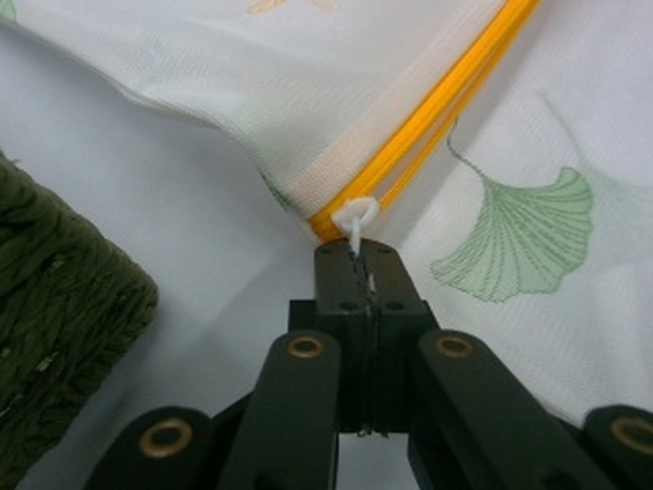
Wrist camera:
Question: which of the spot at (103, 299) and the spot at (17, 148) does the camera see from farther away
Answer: The spot at (17, 148), I'd say.

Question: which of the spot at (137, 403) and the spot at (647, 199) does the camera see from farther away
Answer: The spot at (647, 199), I'd say.

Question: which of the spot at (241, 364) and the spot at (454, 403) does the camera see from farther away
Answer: The spot at (241, 364), I'd say.

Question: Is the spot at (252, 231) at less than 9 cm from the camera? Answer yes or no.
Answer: No.

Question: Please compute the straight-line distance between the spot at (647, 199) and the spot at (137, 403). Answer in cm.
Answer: 15.4 cm

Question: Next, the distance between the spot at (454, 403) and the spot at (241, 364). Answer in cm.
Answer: Close to 6.6 cm.

